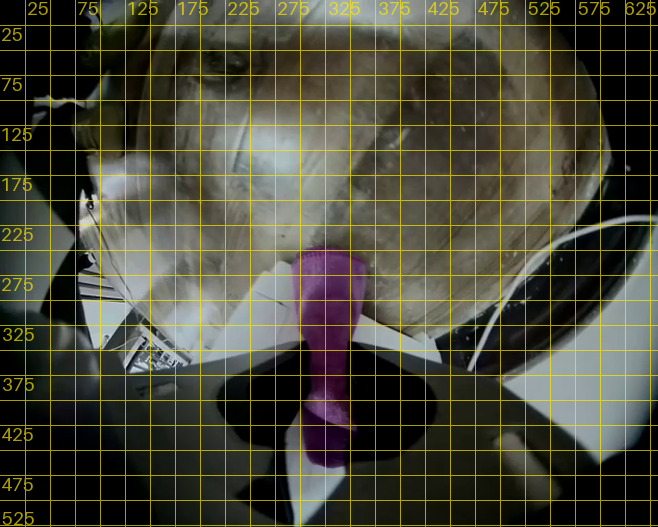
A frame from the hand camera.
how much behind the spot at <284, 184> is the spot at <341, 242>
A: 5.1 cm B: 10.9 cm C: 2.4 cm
C: 2.4 cm
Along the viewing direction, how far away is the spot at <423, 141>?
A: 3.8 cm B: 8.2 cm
B: 8.2 cm
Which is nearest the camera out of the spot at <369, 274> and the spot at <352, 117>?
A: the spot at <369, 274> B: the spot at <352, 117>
B: the spot at <352, 117>
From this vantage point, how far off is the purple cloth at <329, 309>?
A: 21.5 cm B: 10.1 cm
B: 10.1 cm
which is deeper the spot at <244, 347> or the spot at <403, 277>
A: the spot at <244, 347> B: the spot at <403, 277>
B: the spot at <403, 277>
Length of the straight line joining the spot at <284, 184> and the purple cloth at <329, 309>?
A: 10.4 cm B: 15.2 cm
A: 10.4 cm
